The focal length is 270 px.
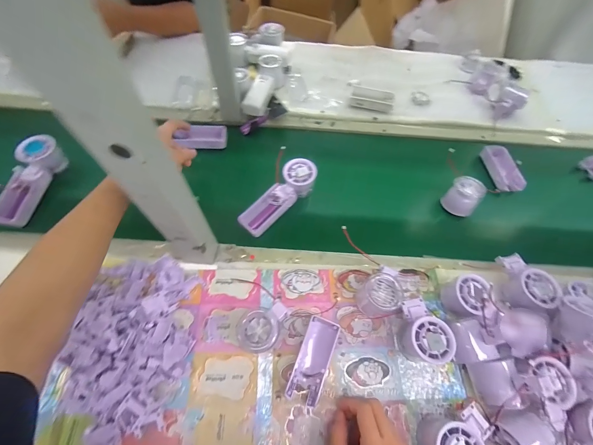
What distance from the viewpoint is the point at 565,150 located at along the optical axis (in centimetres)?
66.6

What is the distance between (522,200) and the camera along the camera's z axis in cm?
76.6

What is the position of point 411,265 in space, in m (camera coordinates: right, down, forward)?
(0.195, 0.073, 0.460)

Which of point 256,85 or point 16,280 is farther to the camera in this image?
point 256,85

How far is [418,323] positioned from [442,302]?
0.086 m

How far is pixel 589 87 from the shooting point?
0.764 m

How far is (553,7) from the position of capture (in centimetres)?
81.7

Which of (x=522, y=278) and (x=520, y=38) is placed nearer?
(x=522, y=278)

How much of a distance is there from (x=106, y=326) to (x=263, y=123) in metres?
0.460

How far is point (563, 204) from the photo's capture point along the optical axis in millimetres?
691

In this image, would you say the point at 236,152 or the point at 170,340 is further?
the point at 236,152

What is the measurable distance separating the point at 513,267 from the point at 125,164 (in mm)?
546

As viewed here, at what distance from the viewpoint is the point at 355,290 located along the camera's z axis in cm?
43.8

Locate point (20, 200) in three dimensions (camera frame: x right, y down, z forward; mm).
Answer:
(-483, -39, 475)

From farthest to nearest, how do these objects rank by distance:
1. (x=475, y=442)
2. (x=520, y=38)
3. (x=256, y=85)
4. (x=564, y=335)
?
(x=520, y=38)
(x=256, y=85)
(x=564, y=335)
(x=475, y=442)

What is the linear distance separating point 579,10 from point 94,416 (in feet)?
4.616

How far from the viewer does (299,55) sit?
68.4 centimetres

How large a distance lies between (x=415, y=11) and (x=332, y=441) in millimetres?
1487

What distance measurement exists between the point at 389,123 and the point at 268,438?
2.115ft

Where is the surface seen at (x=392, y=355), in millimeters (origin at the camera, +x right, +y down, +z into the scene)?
(142, 197, 399)

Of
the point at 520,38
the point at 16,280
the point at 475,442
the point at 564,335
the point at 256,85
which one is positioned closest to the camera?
the point at 16,280

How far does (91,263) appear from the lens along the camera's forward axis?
1.011 feet

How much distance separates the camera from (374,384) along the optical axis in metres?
0.381
